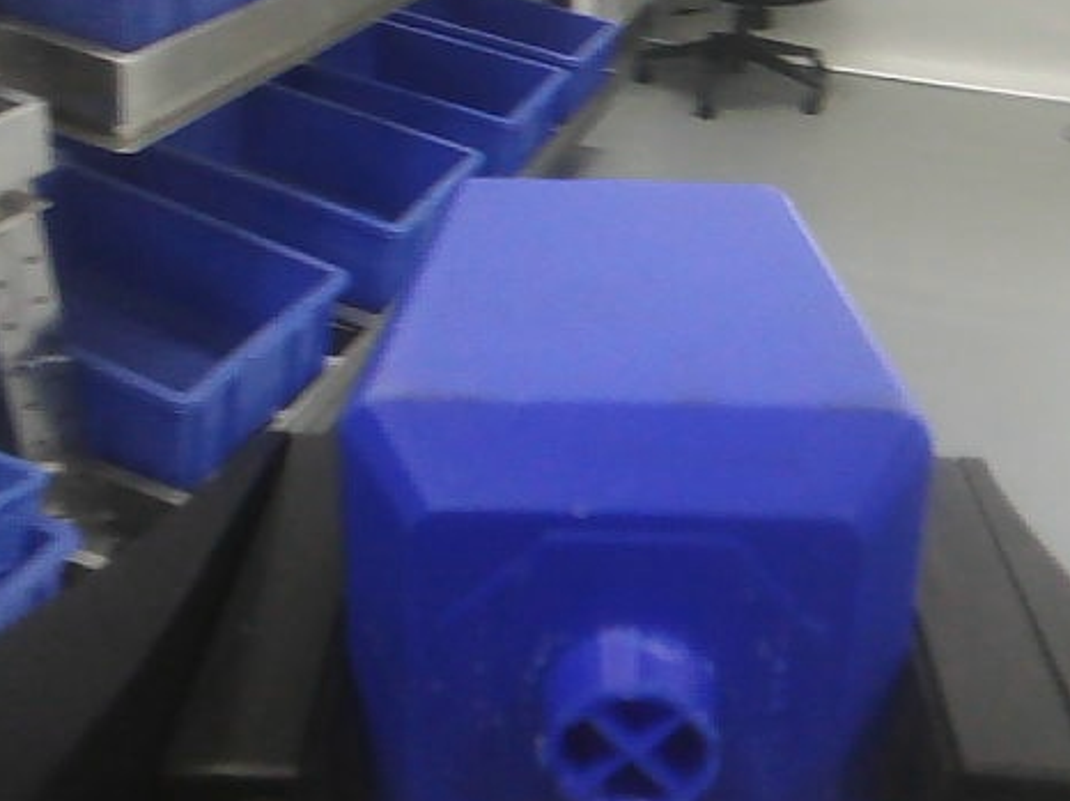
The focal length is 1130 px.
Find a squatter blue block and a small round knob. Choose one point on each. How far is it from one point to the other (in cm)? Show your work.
Squatter blue block: pixel (627, 354), depth ≈ 9.5 cm
Small round knob: pixel (627, 744), depth ≈ 8.3 cm
Gap in the image plane ≈ 2.8 cm
Depth gap = 9.5 − 8.3 = 1.2 cm
Straight-line distance = √(gap in the image plane² + depth gap²) = √(2.8² + 1.2²) = 3.0 cm
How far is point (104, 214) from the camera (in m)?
1.618
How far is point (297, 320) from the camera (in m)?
1.467
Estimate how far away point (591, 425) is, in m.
0.086
